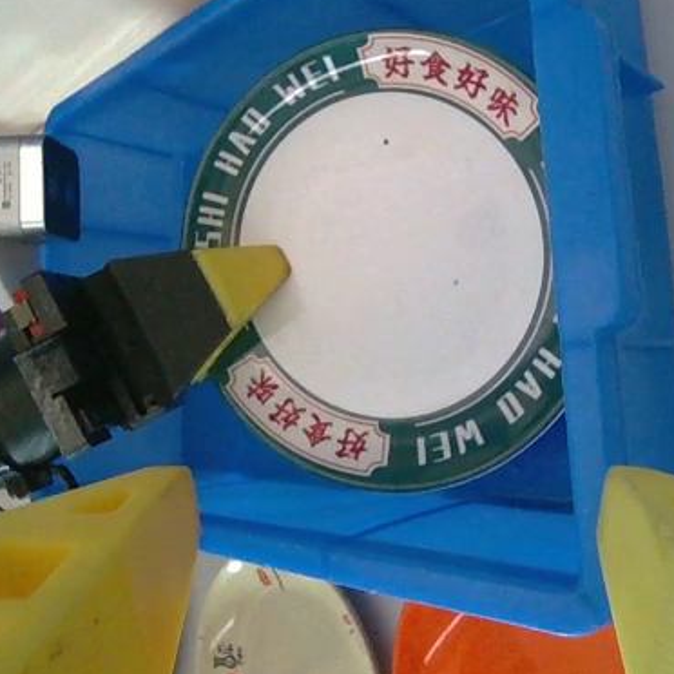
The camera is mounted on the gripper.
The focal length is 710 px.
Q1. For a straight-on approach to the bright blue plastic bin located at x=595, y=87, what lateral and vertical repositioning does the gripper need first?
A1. right 5.2 centimeters, up 2.5 centimeters

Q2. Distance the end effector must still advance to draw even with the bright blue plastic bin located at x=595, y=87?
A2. 12.1 centimeters

